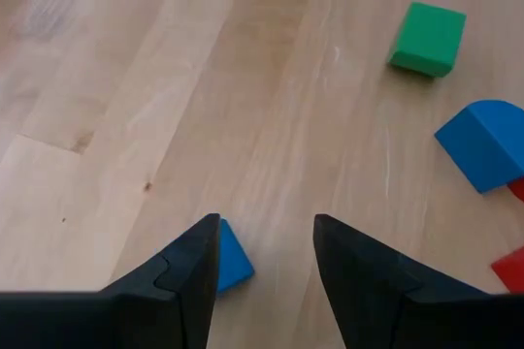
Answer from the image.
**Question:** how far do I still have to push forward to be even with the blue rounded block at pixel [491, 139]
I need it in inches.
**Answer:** roughly 1.6 inches

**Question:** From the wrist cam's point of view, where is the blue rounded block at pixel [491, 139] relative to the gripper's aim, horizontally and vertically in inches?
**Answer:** right: 4.1 inches, then up: 0.9 inches

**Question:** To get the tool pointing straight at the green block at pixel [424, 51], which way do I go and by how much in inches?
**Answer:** right: 3.5 inches, then up: 2.4 inches

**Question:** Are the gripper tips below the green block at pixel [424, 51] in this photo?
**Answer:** yes

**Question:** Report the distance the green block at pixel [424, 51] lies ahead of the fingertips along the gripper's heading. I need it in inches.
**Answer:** roughly 3.1 inches

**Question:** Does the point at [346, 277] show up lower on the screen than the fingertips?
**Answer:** yes

